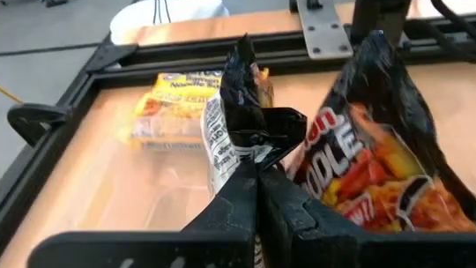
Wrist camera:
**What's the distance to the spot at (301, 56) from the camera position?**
roughly 33.8cm

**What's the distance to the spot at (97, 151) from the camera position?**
roughly 30.3cm

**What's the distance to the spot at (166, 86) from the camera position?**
roughly 31.1cm

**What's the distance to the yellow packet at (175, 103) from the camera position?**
roughly 28.7cm

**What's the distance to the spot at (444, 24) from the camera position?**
roughly 33.6cm

